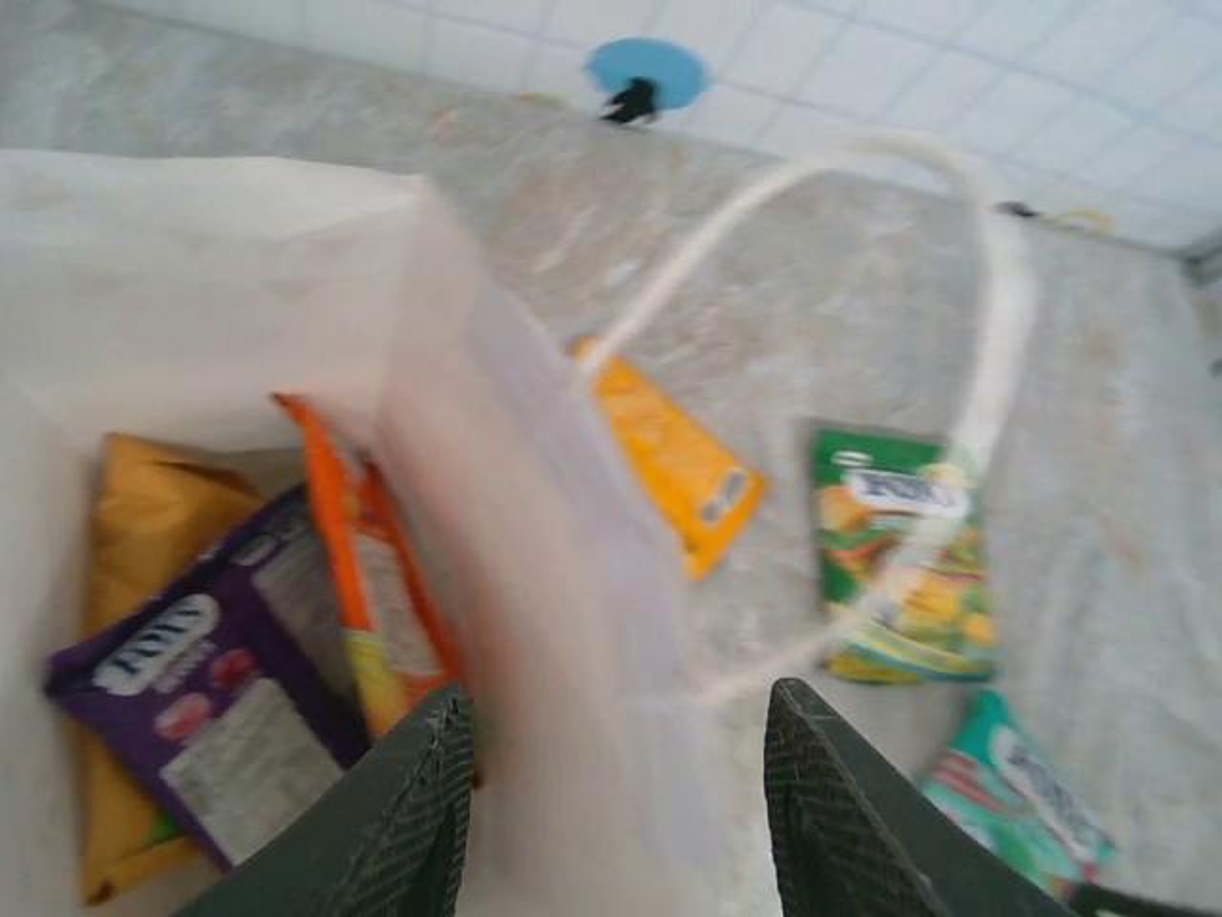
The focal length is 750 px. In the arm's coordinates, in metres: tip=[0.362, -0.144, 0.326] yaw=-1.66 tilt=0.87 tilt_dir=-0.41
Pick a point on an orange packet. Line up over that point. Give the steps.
Orange packet: pixel (401, 648)
Going straight down, the gripper lands at: (397, 721)
Error right in the picture ≈ -0.011 m
Error up in the picture ≈ 0.025 m
Picture right, in the arm's axes = (cos(yaw), sin(yaw)) = (cos(-1.66), sin(-1.66)) = (-0.089, -0.996)
Picture up, in the arm's axes = (-sin(yaw), cos(yaw)) = (0.996, -0.089)
Move = error right * picture right + error up * picture up = -0.011 * (-0.089, -0.996) + 0.025 * (0.996, -0.089) = (0.026, 0.009) m
Target = tip + move = (0.362, -0.144) + (0.026, 0.009) = (0.388, -0.135) m
Distance to move = sqrt(0.026^2 + 0.009^2) = 0.028 m
Lined up already (within 0.02 m)? 0.028 >= 0.02, so no
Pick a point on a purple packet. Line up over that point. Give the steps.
Purple packet: pixel (201, 688)
Going straight down, the gripper lands at: (397, 721)
Error right in the picture ≈ -0.076 m
Error up in the picture ≈ 0.010 m
Picture right, in the arm's axes = (cos(yaw), sin(yaw)) = (cos(-1.66), sin(-1.66)) = (-0.089, -0.996)
Picture up, in the arm's axes = (-sin(yaw), cos(yaw)) = (0.996, -0.089)
Move = error right * picture right + error up * picture up = -0.076 * (-0.089, -0.996) + 0.010 * (0.996, -0.089) = (0.017, 0.075) m
Target = tip + move = (0.362, -0.144) + (0.017, 0.075) = (0.379, -0.069) m
Distance to move = sqrt(0.017^2 + 0.075^2) = 0.077 m
Lined up already (within 0.02 m)? 0.077 >= 0.02, so no
